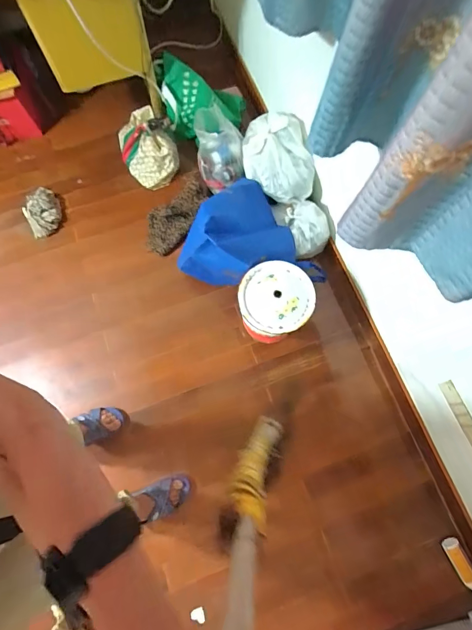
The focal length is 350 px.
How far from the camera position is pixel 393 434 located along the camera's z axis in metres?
1.083

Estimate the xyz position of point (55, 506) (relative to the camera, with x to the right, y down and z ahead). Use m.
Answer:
(-0.120, 0.127, 0.229)

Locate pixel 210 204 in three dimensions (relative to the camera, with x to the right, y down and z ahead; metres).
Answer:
(-0.067, -0.294, 0.917)

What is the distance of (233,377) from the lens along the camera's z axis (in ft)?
3.635

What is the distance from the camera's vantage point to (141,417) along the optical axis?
44.43 inches

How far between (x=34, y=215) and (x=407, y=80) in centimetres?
112.7

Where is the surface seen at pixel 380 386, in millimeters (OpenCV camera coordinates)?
(474, 233, 1132)

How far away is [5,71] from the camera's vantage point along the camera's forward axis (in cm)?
100.9

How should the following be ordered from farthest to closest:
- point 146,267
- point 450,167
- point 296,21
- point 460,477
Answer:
point 146,267, point 460,477, point 296,21, point 450,167

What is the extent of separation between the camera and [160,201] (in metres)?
1.231

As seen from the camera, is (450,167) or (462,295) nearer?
(450,167)

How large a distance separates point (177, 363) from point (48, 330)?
0.446m

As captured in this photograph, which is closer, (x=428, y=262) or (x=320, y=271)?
(x=428, y=262)

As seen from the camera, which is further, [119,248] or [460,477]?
[119,248]

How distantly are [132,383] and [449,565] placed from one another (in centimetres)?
106.0

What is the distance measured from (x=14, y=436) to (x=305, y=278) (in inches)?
31.93

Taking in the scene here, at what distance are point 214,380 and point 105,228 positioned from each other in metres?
0.651

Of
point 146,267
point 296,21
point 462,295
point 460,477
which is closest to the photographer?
point 462,295

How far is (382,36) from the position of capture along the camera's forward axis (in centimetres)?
46.3

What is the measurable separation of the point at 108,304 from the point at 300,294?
25.90 inches

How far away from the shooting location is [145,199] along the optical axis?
4.057 ft

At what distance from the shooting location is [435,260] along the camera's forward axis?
0.549 metres

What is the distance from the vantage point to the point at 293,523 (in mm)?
1042
